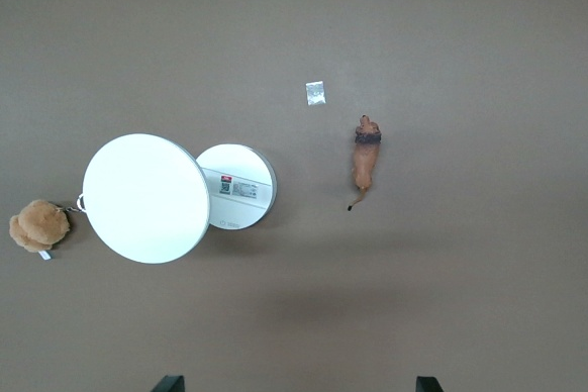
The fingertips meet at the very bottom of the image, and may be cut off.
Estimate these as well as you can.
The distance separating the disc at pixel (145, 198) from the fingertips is 10.1 inches.
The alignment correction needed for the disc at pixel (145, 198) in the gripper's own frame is 5.9 inches left and 3.2 inches up.
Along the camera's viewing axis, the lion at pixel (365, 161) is 19.8 inches out.
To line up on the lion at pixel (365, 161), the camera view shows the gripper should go up.
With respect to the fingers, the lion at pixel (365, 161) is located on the right.
